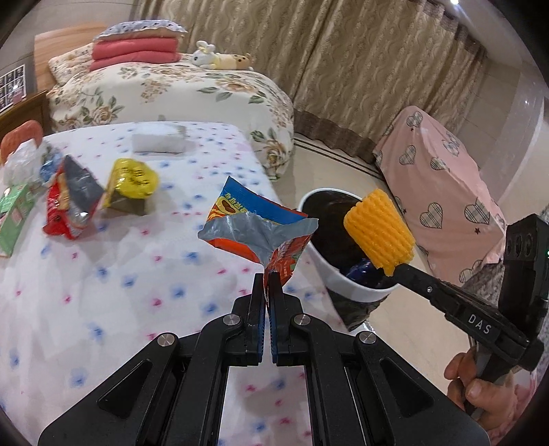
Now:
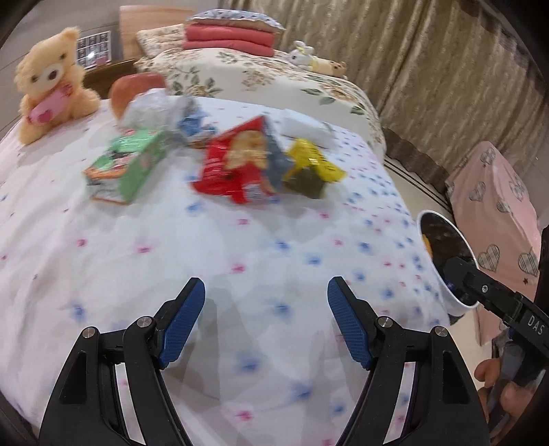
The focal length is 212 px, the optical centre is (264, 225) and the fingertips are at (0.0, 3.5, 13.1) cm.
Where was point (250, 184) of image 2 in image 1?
[67, 223]
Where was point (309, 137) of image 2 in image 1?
[160, 146]
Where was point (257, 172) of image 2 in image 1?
[65, 213]
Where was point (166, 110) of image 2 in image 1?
[30, 162]
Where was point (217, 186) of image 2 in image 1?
[55, 228]
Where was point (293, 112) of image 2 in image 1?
[148, 124]
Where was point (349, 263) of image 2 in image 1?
[167, 279]
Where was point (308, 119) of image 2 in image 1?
[161, 128]
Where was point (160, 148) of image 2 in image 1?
[28, 199]
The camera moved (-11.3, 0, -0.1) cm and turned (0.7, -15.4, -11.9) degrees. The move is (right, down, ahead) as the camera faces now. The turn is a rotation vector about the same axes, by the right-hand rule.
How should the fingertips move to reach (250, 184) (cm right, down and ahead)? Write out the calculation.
Match in image 1: (67, 223)
Lens distortion: too large to triangulate
Depth ≈ 16.0 cm
Right of the camera = (x − centre x) × depth / focal length = (250 − 264) × 16.0 / 212 = -1.1 cm
Down from the camera = (y − centre y) × depth / focal length = (184 − 225) × 16.0 / 212 = -3.1 cm
Offset = (right, down, depth) − fingertips = (-1.1, -3.1, 16.0) − (0.0, 3.5, 13.1) = (-1.1, -6.6, 2.9) cm
Between the fingers? no
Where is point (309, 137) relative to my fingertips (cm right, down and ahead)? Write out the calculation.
Match in image 1: (160, 146)
Lens distortion: too large to triangulate
Depth ≈ 28.6 cm
Right of the camera ≈ 6.6 cm
Down from the camera ≈ -12.9 cm
Offset = (right, down, depth) − fingertips = (6.6, -12.9, 28.6) − (0.0, 3.5, 13.1) = (6.6, -16.4, 15.5) cm
Between the fingers? no
